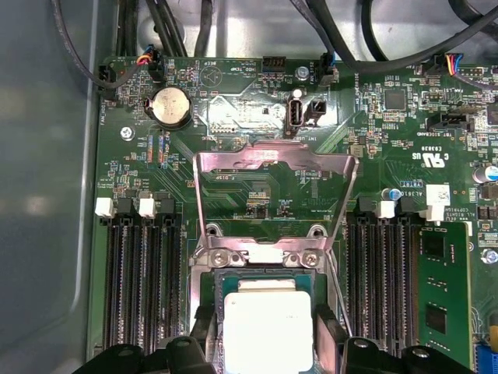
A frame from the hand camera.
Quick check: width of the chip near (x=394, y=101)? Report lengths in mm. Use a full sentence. The width across the chip near (x=394, y=101) works out to 11 mm.
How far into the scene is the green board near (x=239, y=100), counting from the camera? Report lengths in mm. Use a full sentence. The green board near (x=239, y=100) has a depth from the camera of 169 mm.
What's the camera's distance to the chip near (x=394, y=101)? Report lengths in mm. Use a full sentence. From the lens, the chip near (x=394, y=101) is about 170 mm away.
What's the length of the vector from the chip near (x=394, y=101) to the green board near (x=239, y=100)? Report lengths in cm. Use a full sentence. The distance of the chip near (x=394, y=101) from the green board near (x=239, y=100) is about 8.6 cm.
